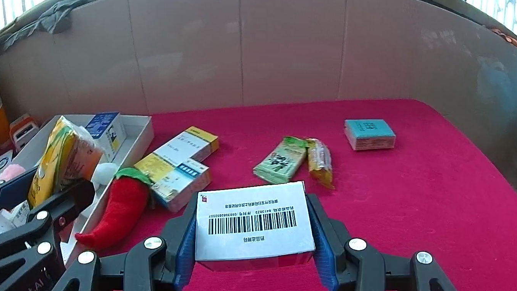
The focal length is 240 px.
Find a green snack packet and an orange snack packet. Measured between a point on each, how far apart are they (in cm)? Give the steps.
Green snack packet: at (283, 165), depth ≈ 30.2 cm
Orange snack packet: at (320, 165), depth ≈ 27.9 cm
Difference across the image ≈ 4.2 cm
Depth difference = 30.2 - 27.9 = 2.3 cm
Total distance = √(difference across the image² + depth difference²) = √(4.2² + 2.3²) = 4.8 cm
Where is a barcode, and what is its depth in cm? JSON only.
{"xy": [254, 221], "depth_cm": 9.2}
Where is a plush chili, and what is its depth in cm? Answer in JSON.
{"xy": [118, 209], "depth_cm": 21.5}
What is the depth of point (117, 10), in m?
0.333
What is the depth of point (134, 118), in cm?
36.4
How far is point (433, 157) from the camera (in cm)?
30.8
